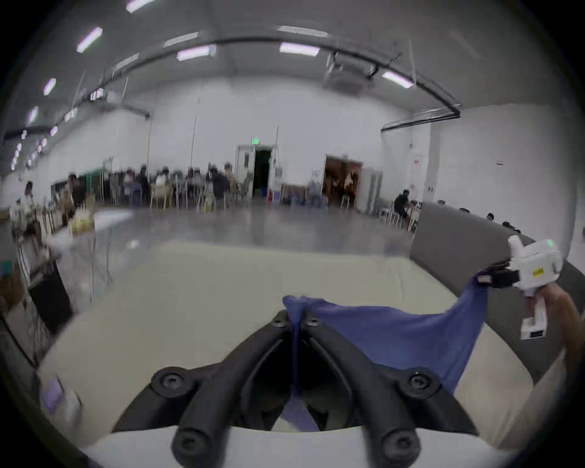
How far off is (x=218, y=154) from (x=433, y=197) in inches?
366.21

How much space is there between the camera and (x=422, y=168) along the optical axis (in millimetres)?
5835

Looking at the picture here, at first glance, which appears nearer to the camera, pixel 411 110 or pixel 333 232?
pixel 333 232

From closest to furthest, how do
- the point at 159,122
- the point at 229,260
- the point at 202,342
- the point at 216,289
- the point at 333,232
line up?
the point at 202,342
the point at 216,289
the point at 229,260
the point at 333,232
the point at 159,122

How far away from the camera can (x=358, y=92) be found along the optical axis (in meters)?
2.943

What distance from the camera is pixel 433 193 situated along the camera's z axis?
590.6 cm

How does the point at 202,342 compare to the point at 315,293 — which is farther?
the point at 315,293

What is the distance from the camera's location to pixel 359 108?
18.782ft

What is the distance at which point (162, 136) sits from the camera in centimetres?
533.6

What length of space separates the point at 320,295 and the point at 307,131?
6803 millimetres

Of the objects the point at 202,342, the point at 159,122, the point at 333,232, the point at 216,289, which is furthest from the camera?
the point at 159,122

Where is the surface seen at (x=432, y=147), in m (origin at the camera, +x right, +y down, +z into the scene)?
(5.974, -3.736, 5.213)

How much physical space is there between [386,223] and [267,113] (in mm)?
6068

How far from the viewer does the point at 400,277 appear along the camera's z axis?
96.3 cm

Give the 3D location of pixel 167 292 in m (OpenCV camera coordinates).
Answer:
(-0.564, 0.261, 0.620)

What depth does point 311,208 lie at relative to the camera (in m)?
6.147

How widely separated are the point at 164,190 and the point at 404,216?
23.484ft

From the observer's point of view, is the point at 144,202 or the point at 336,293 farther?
the point at 144,202

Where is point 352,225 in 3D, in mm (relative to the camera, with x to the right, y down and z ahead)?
(1678, -268, 4652)

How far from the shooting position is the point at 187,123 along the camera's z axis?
5339mm

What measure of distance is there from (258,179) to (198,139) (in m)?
3.095

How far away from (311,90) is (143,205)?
7.449m

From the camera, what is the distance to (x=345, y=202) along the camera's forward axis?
7.577 meters
